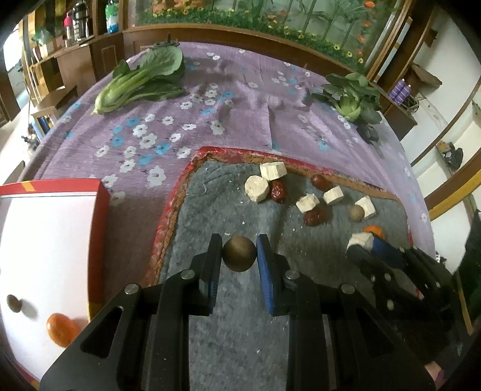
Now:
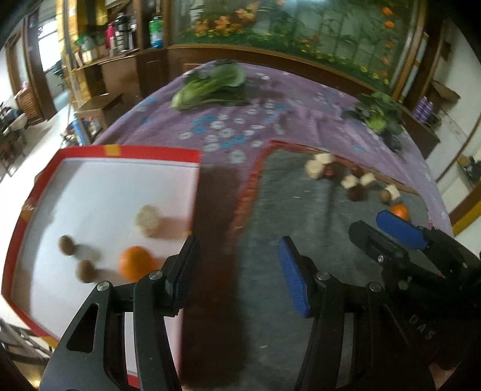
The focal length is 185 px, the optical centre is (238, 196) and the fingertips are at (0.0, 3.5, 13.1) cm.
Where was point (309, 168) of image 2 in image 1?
[248, 189]
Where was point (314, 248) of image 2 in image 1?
[246, 305]
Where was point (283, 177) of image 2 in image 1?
[210, 205]
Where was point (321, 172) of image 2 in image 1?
[265, 194]
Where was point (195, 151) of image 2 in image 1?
[96, 180]
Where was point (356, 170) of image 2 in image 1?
[318, 180]
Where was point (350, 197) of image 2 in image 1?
[306, 222]
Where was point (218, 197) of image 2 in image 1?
[128, 242]
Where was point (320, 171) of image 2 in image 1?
[264, 192]
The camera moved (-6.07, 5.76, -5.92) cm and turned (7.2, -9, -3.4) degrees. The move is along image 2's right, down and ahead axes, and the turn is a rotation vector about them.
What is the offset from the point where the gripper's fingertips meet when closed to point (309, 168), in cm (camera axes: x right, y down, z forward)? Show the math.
Same point in image 1: (248, 189)
Lens distortion: small
With the camera's turn undone = (248, 189) rotated by (-7.2, 9, 3.4) degrees = (277, 214)
Shift in y = 214 - 168 = 46 px
Pixels from centre = 214 - 196 = 18 px
Depth = (focal length × move down - pixels from centre × move ahead) / shift = (185 × 5.76 - 18 × (-5.92)) / 46 = (1065.6 - (-106.56)) / 46 = 1172.16 / 46 = 25.5 cm
Right of the camera ≈ 10.3 cm
Down from the camera ≈ -4.1 cm
Offset = (right, down, depth) - fingertips = (10.3, -4.1, 25.5) - (0.0, 3.5, 13.1) = (10.3, -7.6, 12.4) cm
Would the fingertips close on that exact spot? no
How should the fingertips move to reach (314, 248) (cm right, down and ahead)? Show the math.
Same point in image 1: (246, 305)
Lens distortion: too large to triangulate
Estimated depth ≈ 18.9 cm
Right of the camera ≈ 8.5 cm
Down from the camera ≈ 5.8 cm
Offset = (right, down, depth) - fingertips = (8.5, 5.8, 18.9) - (0.0, 3.5, 13.1) = (8.5, 2.3, 5.8) cm
Would the fingertips close on that exact spot? no
